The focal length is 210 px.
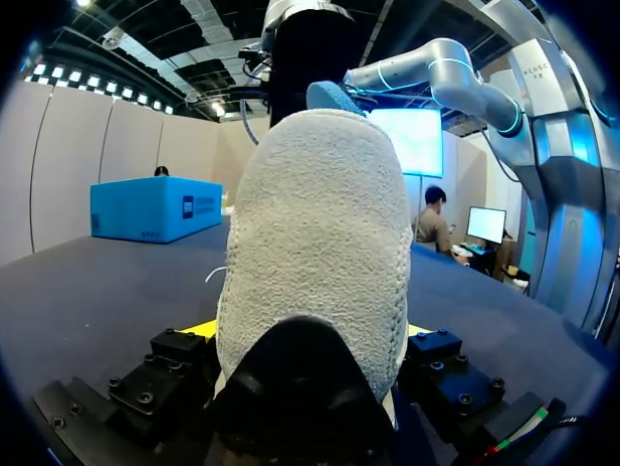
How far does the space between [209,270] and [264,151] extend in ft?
0.812

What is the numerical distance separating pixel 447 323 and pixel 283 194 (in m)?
0.198

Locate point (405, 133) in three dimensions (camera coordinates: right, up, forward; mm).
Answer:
(868, 911, 1646)

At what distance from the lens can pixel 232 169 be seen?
2537mm

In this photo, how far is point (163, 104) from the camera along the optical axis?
3.658m

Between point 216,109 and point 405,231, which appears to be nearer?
point 405,231

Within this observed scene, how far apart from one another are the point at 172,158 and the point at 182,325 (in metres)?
2.639

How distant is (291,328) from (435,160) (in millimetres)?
1962

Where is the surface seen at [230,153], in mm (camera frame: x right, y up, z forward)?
(-1030, 1043, 2504)

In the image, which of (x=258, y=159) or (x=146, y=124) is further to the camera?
(x=146, y=124)

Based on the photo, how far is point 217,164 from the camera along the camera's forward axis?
2.556 m

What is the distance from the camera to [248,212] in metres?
0.064

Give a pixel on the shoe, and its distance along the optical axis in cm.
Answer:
(320, 246), 5.8 cm

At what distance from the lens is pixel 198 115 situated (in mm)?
4573

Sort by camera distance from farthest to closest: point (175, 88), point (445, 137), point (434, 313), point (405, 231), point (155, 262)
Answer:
point (175, 88) → point (445, 137) → point (155, 262) → point (434, 313) → point (405, 231)

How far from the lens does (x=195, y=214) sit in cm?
50.7

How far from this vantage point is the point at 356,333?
0.174ft

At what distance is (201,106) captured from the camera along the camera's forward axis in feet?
14.262
